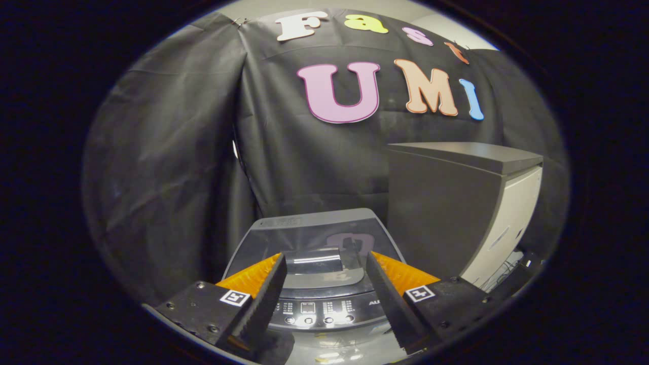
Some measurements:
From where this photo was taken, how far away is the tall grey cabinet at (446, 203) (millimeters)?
About 197 mm.
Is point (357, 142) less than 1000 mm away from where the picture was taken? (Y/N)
Y.
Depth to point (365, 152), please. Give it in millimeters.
About 588 mm.
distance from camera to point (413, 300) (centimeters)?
About 6 cm.
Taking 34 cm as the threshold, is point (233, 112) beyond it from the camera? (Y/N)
Y.
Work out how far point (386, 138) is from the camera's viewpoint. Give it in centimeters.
About 57 cm.
